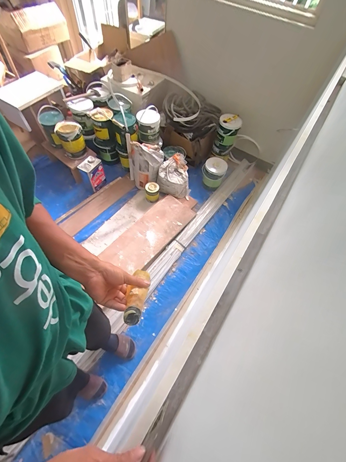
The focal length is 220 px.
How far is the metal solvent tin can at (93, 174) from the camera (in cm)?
172.0
